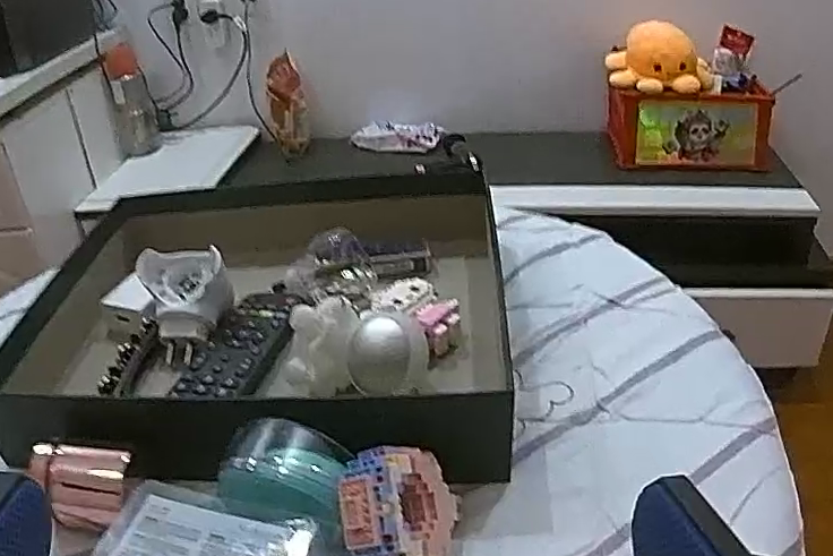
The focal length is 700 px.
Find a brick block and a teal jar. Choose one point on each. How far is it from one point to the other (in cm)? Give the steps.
Brick block: at (396, 512), depth ≈ 25.8 cm
Teal jar: at (285, 469), depth ≈ 27.8 cm
Offset across the image ≈ 4.5 cm
Depth offset = 27.8 - 25.8 = 2.0 cm
Total distance = sqrt(offset across the image^2 + depth offset^2) = sqrt(4.5^2 + 2.0^2) = 4.9 cm
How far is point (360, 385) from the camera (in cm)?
35.6
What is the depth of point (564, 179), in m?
1.27
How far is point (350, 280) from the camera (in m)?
0.44
